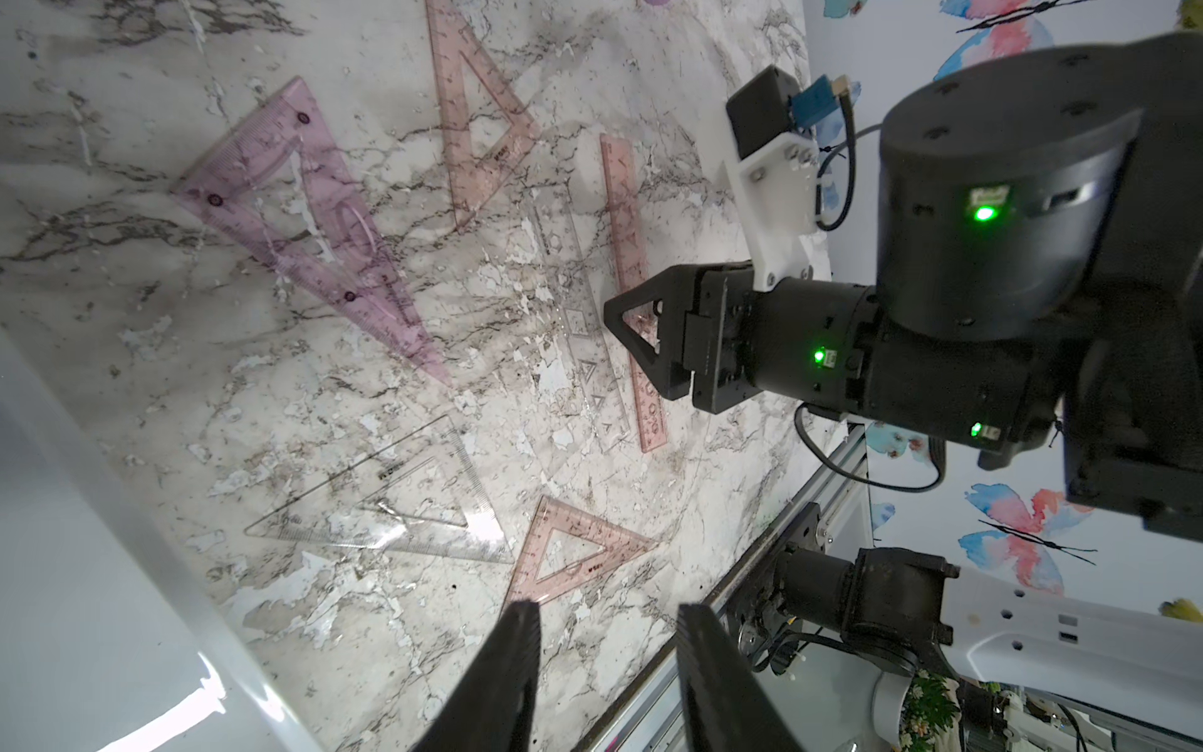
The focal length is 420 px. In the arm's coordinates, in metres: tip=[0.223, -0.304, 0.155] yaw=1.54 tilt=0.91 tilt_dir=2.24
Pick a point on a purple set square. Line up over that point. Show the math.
Purple set square: at (305, 221)
Going straight down, the gripper lands at: (395, 515)
Offset right in the picture ≈ -0.039 m
Offset up in the picture ≈ 0.118 m
Picture right, in the arm's axes = (cos(yaw), sin(yaw)) = (cos(1.54), sin(1.54)) = (0.031, 1.000)
Picture up, in the arm's axes = (-sin(yaw), cos(yaw)) = (-1.000, 0.031)
Move = offset right · picture right + offset up · picture up = -0.039 · (0.031, 1.000) + 0.118 · (-1.000, 0.031) = (-0.119, -0.035) m
Goal = tip + move = (0.223, -0.304) + (-0.119, -0.035) = (0.104, -0.339) m
Distance to move = √((-0.119)² + (-0.035)²) = 0.124 m
Already lined up (within 0.02 m)? 0.124 ≥ 0.02, so no
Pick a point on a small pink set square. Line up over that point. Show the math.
Small pink set square: at (574, 553)
Going straight down, the gripper lands at: (395, 515)
Offset right in the picture ≈ 0.109 m
Offset up in the picture ≈ -0.039 m
Picture right, in the arm's axes = (cos(yaw), sin(yaw)) = (cos(1.54), sin(1.54)) = (0.031, 1.000)
Picture up, in the arm's axes = (-sin(yaw), cos(yaw)) = (-1.000, 0.031)
Move = offset right · picture right + offset up · picture up = 0.109 · (0.031, 1.000) + (-0.039) · (-1.000, 0.031) = (0.042, 0.108) m
Goal = tip + move = (0.223, -0.304) + (0.042, 0.108) = (0.265, -0.196) m
Distance to move = √(0.042² + 0.108²) = 0.116 m
Already lined up (within 0.02 m)? 0.116 ≥ 0.02, so no
